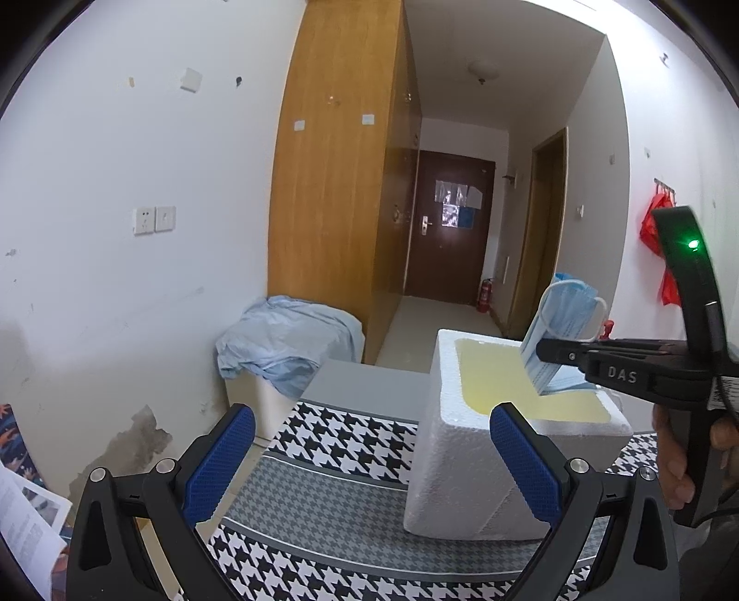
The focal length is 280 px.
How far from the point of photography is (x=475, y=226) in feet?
11.433

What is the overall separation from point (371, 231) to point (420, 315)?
79.65 inches

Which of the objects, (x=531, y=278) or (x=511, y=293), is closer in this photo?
(x=531, y=278)

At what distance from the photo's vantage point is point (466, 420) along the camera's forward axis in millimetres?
174

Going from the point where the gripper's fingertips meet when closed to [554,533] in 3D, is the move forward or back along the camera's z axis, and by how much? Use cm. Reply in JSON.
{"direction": "back", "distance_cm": 8.7}

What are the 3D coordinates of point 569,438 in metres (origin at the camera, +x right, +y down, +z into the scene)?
(0.141, 0.083, 0.154)

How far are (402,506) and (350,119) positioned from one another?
1.491 m

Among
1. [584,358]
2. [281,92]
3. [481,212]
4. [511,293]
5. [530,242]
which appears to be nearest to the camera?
[584,358]

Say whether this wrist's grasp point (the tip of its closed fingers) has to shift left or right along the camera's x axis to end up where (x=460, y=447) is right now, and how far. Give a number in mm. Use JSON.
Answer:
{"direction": "right", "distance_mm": 60}

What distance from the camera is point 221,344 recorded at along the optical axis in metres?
1.092

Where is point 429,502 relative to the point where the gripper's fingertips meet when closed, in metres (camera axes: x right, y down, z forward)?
(0.048, 0.115, 0.068)

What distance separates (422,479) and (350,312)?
130.7 cm

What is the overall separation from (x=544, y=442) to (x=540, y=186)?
116.55 inches

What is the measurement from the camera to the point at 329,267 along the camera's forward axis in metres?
1.424

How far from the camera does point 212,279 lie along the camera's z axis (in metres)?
1.049

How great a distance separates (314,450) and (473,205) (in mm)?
3792

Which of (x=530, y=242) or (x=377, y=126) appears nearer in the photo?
(x=377, y=126)

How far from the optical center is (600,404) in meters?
0.190

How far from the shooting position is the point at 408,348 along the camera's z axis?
2.391 metres

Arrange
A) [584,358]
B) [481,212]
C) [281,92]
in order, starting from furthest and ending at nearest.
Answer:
[481,212], [281,92], [584,358]

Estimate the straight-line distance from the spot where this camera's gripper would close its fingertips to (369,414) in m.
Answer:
0.307

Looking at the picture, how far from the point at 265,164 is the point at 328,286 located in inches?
28.92

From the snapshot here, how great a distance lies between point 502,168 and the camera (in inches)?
123.23

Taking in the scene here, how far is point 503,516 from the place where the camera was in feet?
0.629

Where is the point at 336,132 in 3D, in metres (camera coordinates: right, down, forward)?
(-0.175, -0.936, 1.176)

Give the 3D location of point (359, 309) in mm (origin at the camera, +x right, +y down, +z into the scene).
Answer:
(-61, -66, 1468)

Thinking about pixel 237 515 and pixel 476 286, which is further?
pixel 476 286
